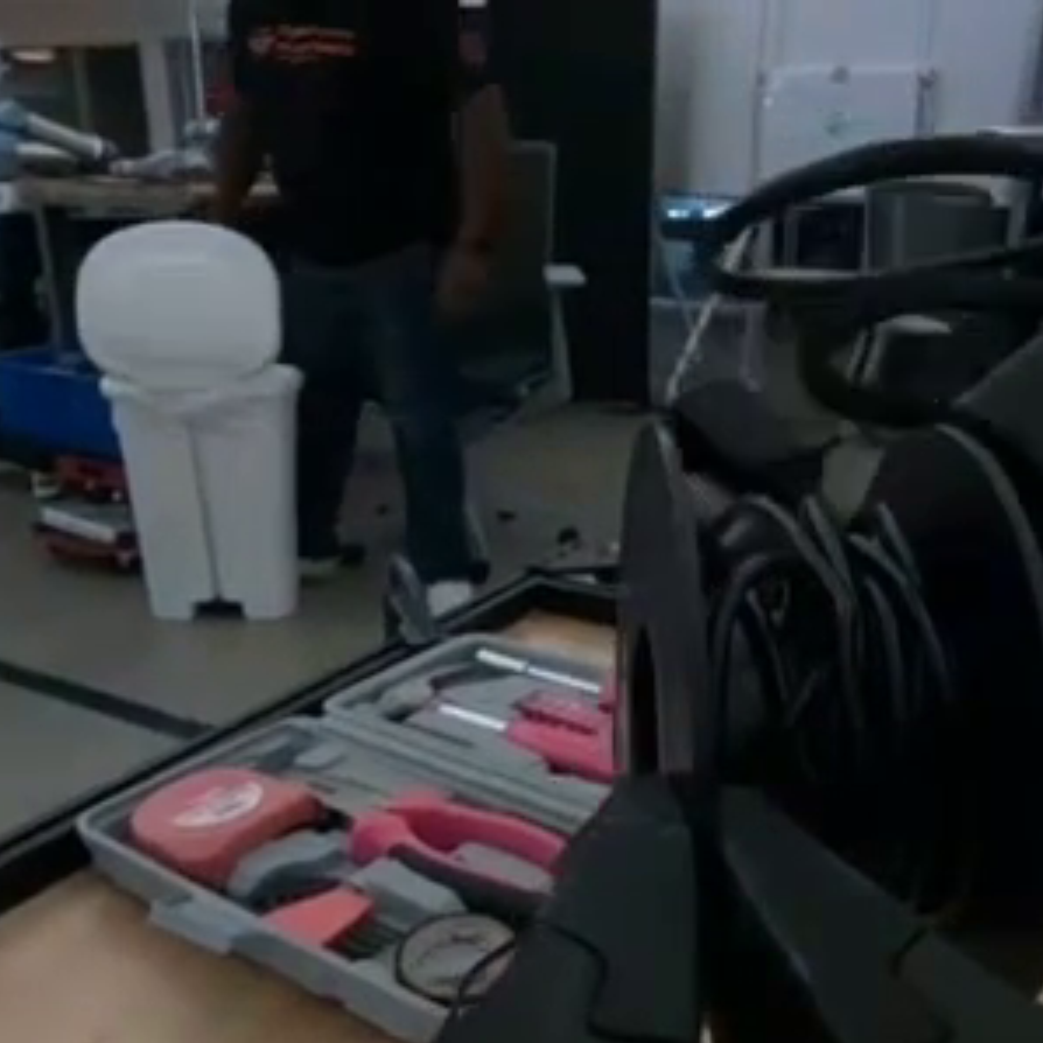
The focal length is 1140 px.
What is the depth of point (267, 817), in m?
0.438
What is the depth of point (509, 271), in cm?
312.3
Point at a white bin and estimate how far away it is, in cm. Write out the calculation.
Location: (173, 278)
Endpoints: (161, 225), (247, 614)
Apparent span = sqrt((247 - 161)^2 + (614 - 225)^2) = 398 px
Physical span: about 89.9 cm
Distance = focal length * physical span / apparent span = 1140 * 89.9 / 398 = 257.5 cm
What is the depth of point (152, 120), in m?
5.072
